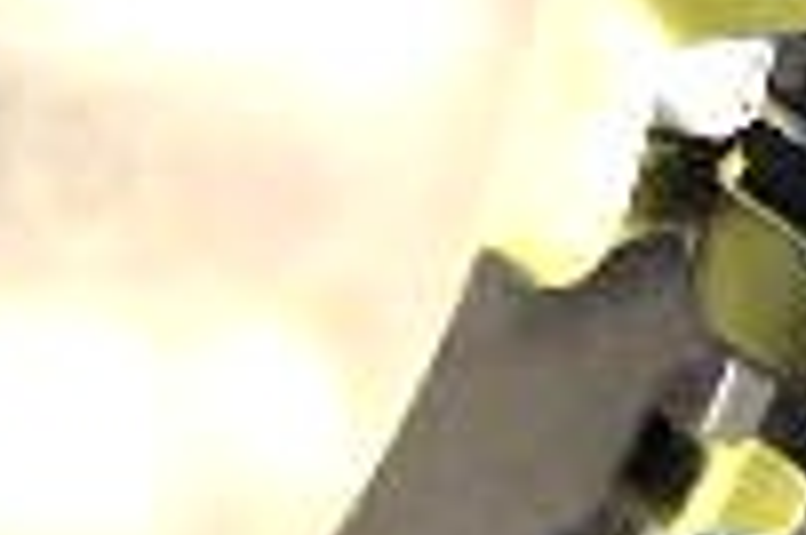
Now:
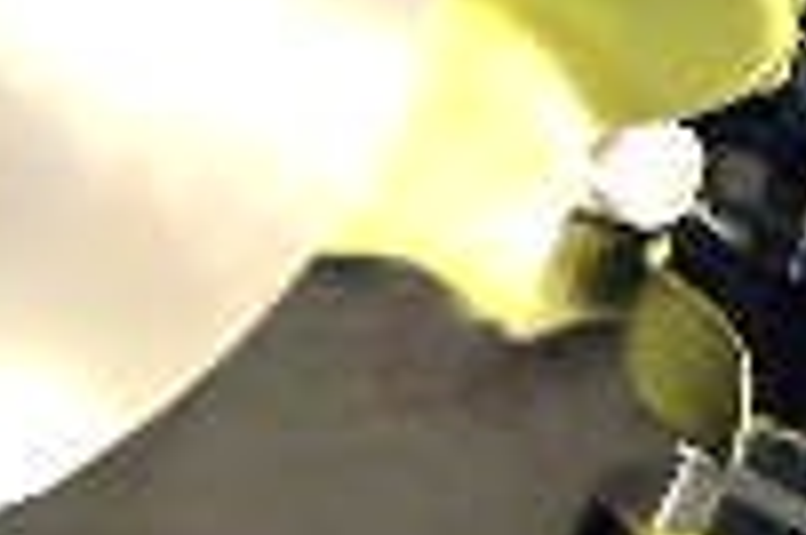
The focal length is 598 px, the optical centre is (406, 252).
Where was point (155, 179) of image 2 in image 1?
[53, 475]
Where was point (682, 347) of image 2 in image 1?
[763, 276]
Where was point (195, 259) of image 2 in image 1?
out of view
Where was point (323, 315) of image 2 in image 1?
hidden
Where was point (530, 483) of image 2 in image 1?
[589, 404]
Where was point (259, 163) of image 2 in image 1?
[255, 366]
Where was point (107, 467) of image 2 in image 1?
hidden
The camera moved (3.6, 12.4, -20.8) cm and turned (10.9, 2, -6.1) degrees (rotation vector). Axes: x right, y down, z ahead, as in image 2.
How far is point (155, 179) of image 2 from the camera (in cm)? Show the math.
Match in image 1: (53, 475)
Lens distortion: too large to triangulate
Depth by eye: about 34.2 cm
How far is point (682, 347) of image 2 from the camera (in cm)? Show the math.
Match in image 1: (763, 276)
Lens distortion: too large to triangulate
Depth by eye: about 130.3 cm
